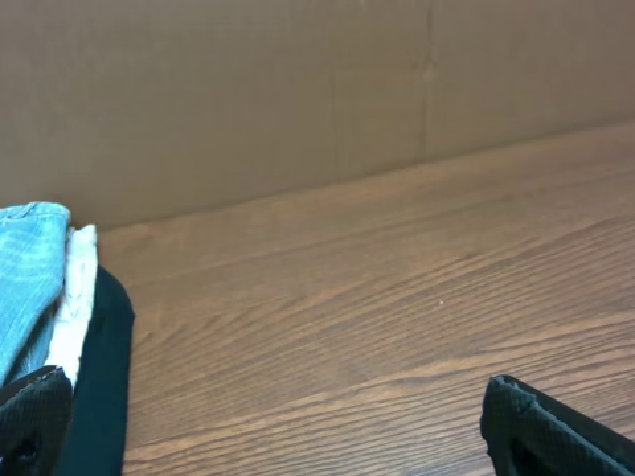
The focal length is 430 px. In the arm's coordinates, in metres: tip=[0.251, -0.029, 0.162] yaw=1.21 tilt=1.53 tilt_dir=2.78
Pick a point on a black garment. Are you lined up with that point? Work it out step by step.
Black garment: pixel (91, 448)
Going straight down, the gripper lands: below the image
Offset right in the image ≈ -0.148 m
Offset up in the image ≈ 0.117 m
Image right, in the arm's axes = (cos(yaw), sin(yaw)) = (cos(1.21), sin(1.21)) = (0.353, 0.936)
Image up, in the arm's axes = (-sin(yaw), cos(yaw)) = (-0.936, 0.353)
Move = offset right × image right + offset up × image up = -0.148 × (0.353, 0.936) + 0.117 × (-0.936, 0.353) = (-0.162, -0.097) m
Target = tip + move = (0.251, -0.029) + (-0.162, -0.097) = (0.089, -0.126) m
Length of the move = √((-0.162)² + (-0.097)²) = 0.189 m
Lined up (within 0.02 m)? 0.189 ≥ 0.02, so no
